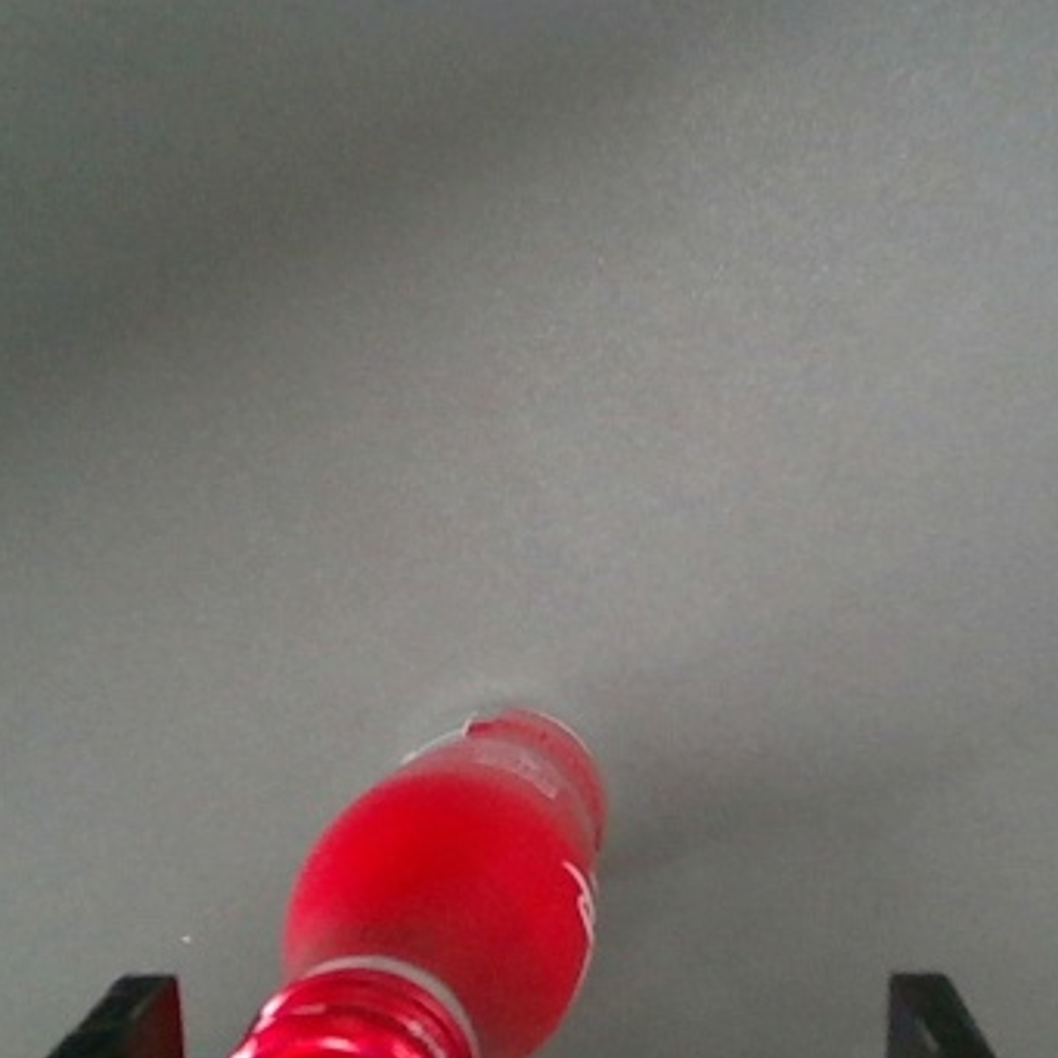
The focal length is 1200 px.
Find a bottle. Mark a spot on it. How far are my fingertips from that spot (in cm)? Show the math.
Where the fingertips would meet: at (522, 996), depth ≈ 15.5 cm
Bottle: at (442, 916), depth ≈ 16.1 cm
Forward = object depth − fingertip depth = 16.1 − 15.5 = 0.6 cm
Right of the fingertips ≈ -1.1 cm
Down from the fingertips ≈ -0.9 cm
Distance = √(forward² + right² + down²) = √(0.6² + (-1.1)² + (-0.9)²) = 1.5 cm
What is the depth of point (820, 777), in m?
0.303
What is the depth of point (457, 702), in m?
0.306
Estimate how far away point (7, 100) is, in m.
0.309
